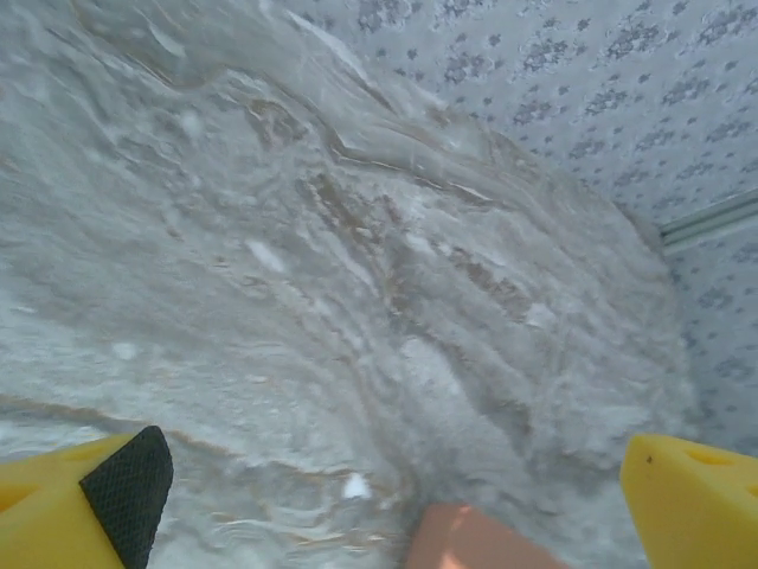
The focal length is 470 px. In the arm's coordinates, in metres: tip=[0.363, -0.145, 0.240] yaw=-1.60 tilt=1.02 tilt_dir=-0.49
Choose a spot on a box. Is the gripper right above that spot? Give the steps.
Box: at (474, 539)
Spot straight below the gripper: (158, 479)
Offset right in the picture ≈ 0.191 m
Offset up in the picture ≈ -0.034 m
Picture right, in the arm's axes = (cos(yaw), sin(yaw)) = (cos(-1.60), sin(-1.60)) = (-0.029, -1.000)
Picture up, in the arm's axes = (-sin(yaw), cos(yaw)) = (1.000, -0.029)
Move = offset right * picture right + offset up * picture up = 0.191 * (-0.029, -1.000) + (-0.034) * (1.000, -0.029) = (-0.040, -0.190) m
Goal = tip + move = (0.363, -0.145) + (-0.040, -0.190) = (0.323, -0.335) m
Length of the move = sqrt((-0.040)^2 + (-0.190)^2) = 0.194 m
Lined up (within 0.02 m)? 0.194 >= 0.02, so no
